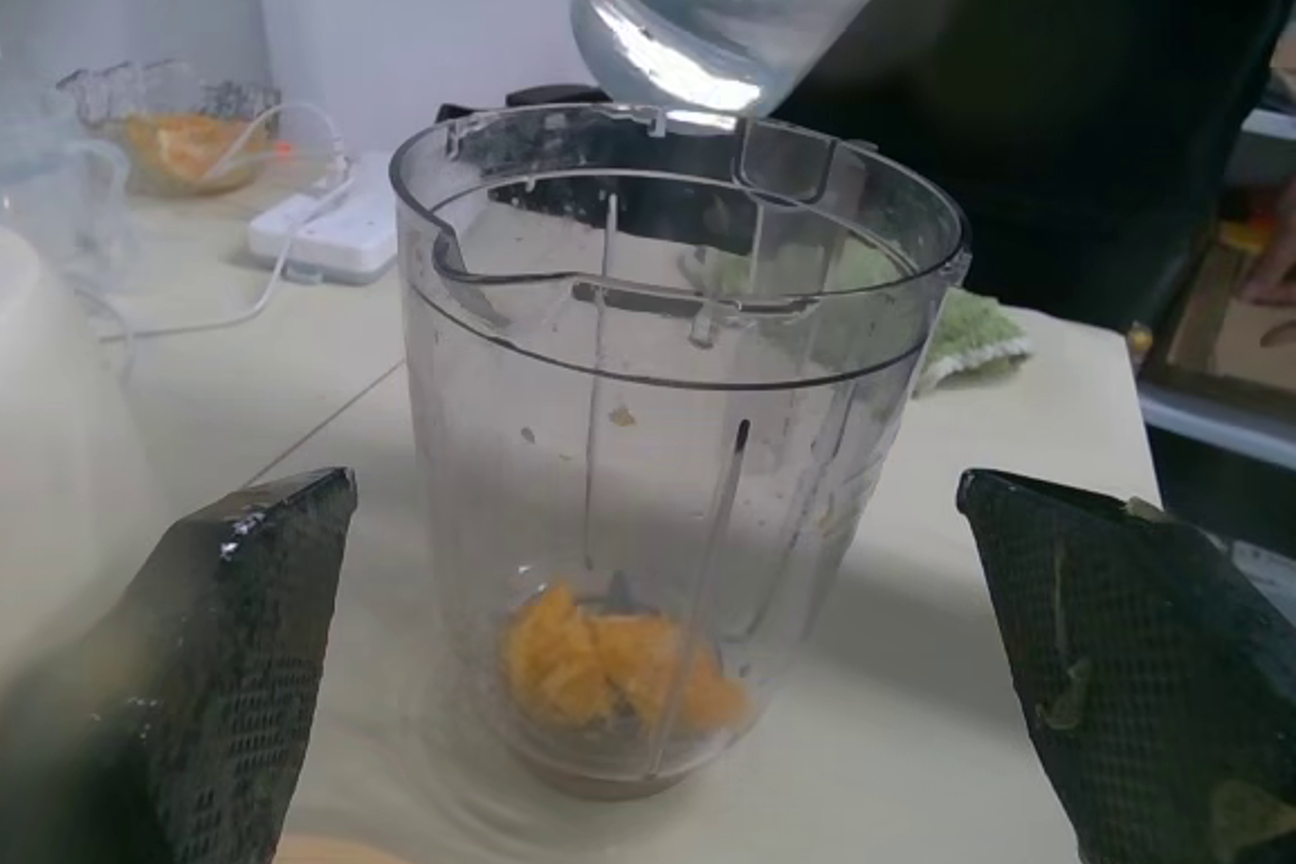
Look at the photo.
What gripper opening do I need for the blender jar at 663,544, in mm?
~105 mm.

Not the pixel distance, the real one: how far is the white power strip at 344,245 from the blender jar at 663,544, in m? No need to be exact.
~0.39 m.

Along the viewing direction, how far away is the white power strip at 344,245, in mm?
~521 mm.

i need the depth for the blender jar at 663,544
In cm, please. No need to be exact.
~18 cm.

